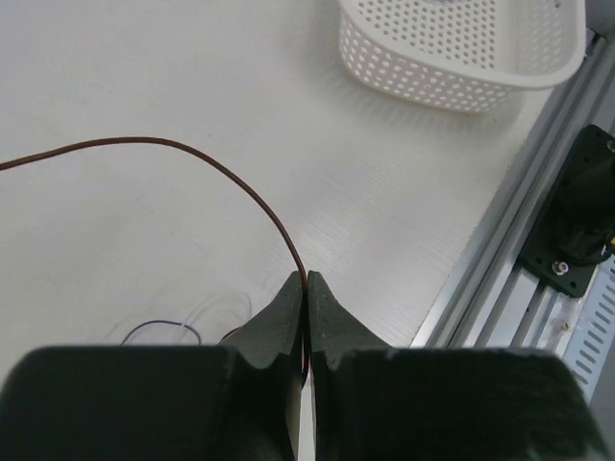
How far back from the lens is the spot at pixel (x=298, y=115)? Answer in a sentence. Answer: The spot at pixel (x=298, y=115) sits 374 millimetres from the camera.
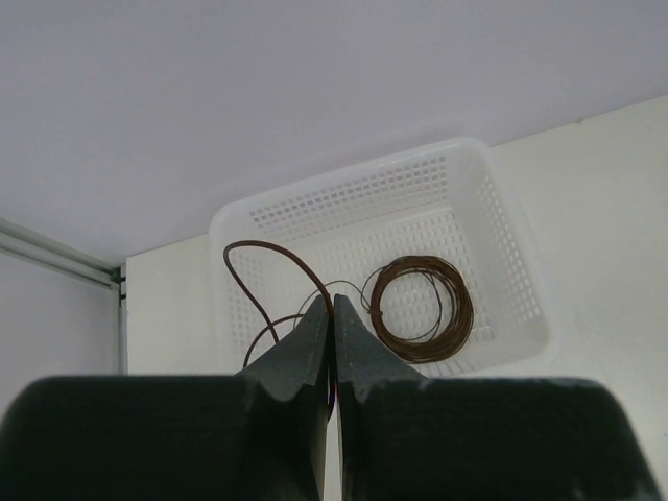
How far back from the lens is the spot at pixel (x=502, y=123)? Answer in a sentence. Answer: The spot at pixel (x=502, y=123) sits 524 millimetres from the camera.
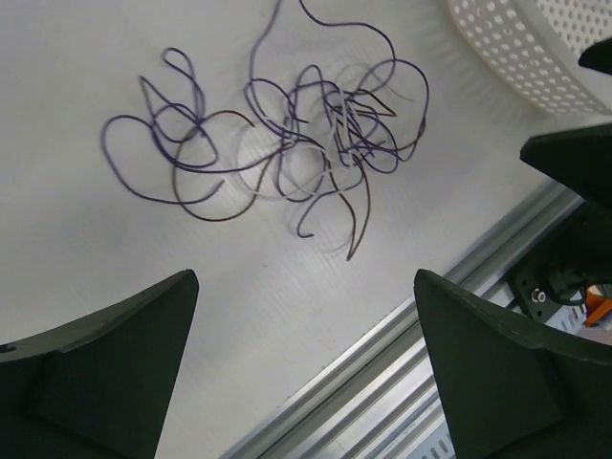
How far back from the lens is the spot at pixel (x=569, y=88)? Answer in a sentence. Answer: The spot at pixel (x=569, y=88) sits 291 millimetres from the camera.
